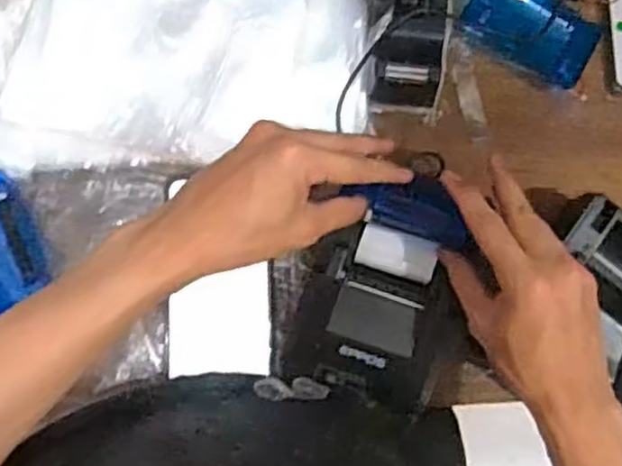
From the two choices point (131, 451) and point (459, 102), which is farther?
point (459, 102)

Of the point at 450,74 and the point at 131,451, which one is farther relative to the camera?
the point at 450,74

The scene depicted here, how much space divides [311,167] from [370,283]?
0.414ft

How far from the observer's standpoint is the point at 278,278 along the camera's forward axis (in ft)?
1.894

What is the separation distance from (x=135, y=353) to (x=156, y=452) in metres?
0.090

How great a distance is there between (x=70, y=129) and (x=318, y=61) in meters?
0.193

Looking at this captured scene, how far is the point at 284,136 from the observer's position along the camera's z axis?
41.7 centimetres

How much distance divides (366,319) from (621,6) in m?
0.342

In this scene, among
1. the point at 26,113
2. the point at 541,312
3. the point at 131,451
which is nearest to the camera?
the point at 541,312

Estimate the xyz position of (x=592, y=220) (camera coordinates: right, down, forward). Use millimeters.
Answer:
(211, -9, 510)

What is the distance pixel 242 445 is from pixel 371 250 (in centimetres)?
15.3

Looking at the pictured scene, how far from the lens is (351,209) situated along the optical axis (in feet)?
1.502

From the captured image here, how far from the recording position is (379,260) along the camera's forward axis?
0.508 m

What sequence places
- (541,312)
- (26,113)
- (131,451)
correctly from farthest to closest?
(26,113) → (131,451) → (541,312)

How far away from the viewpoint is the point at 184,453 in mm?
506

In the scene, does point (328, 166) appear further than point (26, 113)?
No

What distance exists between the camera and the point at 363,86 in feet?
1.822

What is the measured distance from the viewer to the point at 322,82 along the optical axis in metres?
0.552

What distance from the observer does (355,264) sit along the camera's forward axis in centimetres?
51.0

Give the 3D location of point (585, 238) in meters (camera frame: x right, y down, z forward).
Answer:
(0.206, 0.005, 0.513)

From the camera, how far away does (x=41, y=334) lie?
38.1 centimetres

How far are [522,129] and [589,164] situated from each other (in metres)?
0.065

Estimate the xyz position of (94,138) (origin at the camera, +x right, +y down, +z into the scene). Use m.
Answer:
(-0.161, -0.075, 0.575)
